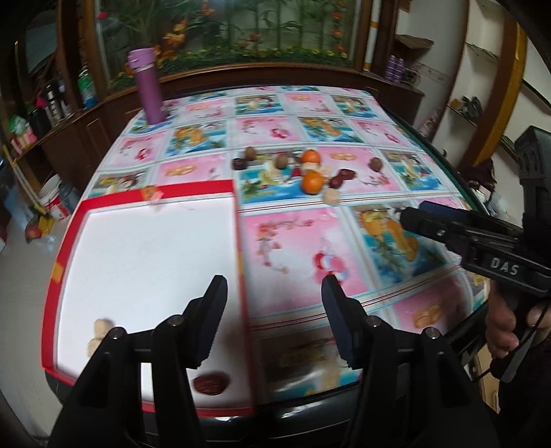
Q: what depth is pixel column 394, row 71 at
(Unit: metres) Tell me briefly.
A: The depth of pixel column 394, row 71 is 1.033 m.
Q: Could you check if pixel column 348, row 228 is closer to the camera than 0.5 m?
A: Yep
